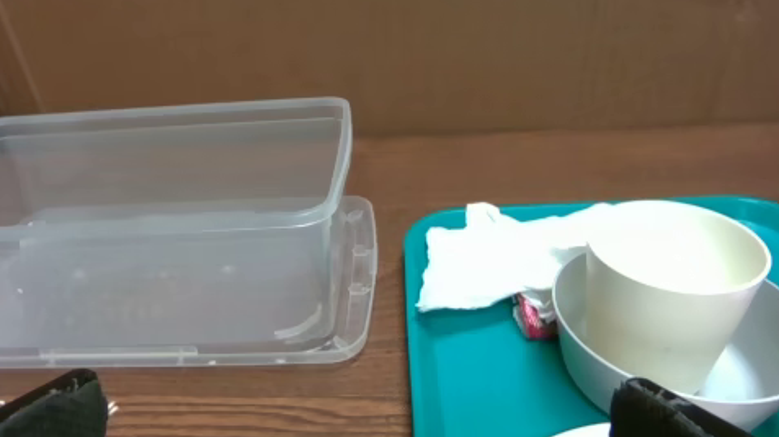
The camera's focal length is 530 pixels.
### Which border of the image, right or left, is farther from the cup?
left

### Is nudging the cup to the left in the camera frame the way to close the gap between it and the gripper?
yes

